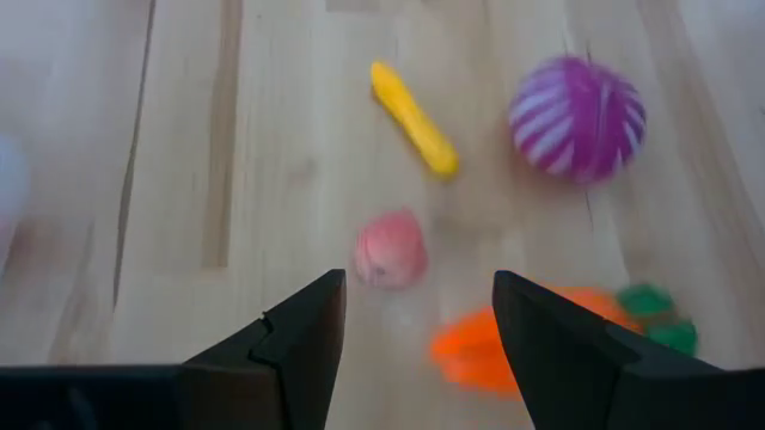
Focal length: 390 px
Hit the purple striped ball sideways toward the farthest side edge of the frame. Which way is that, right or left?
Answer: left
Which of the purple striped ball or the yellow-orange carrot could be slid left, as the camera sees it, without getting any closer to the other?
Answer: the yellow-orange carrot
